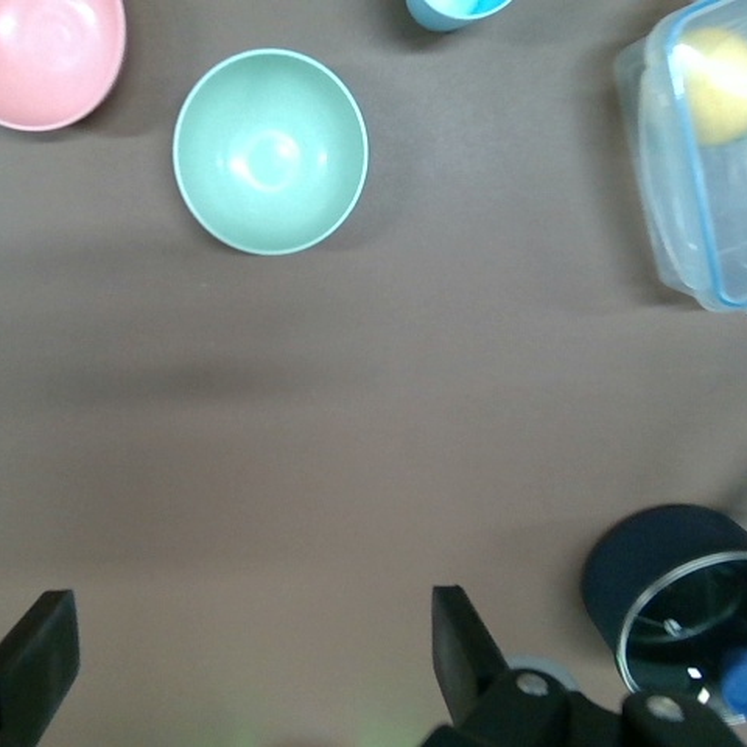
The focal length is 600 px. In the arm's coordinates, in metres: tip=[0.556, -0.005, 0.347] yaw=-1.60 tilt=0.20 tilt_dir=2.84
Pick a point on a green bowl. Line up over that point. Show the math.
Green bowl: at (270, 151)
Spot straight below the gripper: (301, 317)
Offset right in the image ~ -0.023 m
Offset up in the image ~ 0.130 m
Image right, in the arm's axes = (cos(yaw), sin(yaw)) = (cos(-1.60), sin(-1.60)) = (-0.029, -1.000)
Image up, in the arm's axes = (-sin(yaw), cos(yaw)) = (1.000, -0.029)
Move = offset right * image right + offset up * image up = -0.023 * (-0.029, -1.000) + 0.130 * (1.000, -0.029) = (0.131, 0.019) m
New position = tip + move = (0.556, -0.005) + (0.131, 0.019) = (0.687, 0.014) m
Distance to move = sqrt(0.131**2 + 0.019**2) = 0.132 m
Already lined up (within 0.02 m)? 0.132 >= 0.02, so no
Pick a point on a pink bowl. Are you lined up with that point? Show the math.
Pink bowl: at (24, 58)
Spot straight below the gripper: (301, 317)
Offset right in the image ~ -0.202 m
Offset up in the image ~ 0.198 m
Image right, in the arm's axes = (cos(yaw), sin(yaw)) = (cos(-1.60), sin(-1.60)) = (-0.029, -1.000)
Image up, in the arm's axes = (-sin(yaw), cos(yaw)) = (1.000, -0.029)
Move = offset right * image right + offset up * image up = -0.202 * (-0.029, -1.000) + 0.198 * (1.000, -0.029) = (0.204, 0.196) m
New position = tip + move = (0.556, -0.005) + (0.204, 0.196) = (0.760, 0.191) m
Distance to move = sqrt(0.204**2 + 0.196**2) = 0.283 m
Lined up (within 0.02 m)? 0.283 >= 0.02, so no
